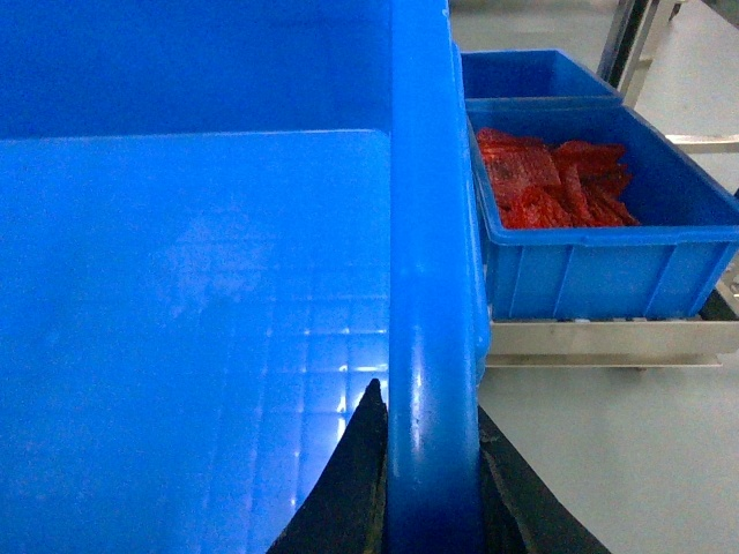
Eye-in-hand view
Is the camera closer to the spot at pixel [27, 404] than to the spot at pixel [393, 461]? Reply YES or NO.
NO.

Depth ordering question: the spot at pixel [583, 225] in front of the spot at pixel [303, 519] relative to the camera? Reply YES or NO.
NO.

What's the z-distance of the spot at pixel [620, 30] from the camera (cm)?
Approx. 97.5 cm.

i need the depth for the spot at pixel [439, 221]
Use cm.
Approx. 9.6 cm.

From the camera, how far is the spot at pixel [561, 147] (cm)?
Approx. 91.3 cm.

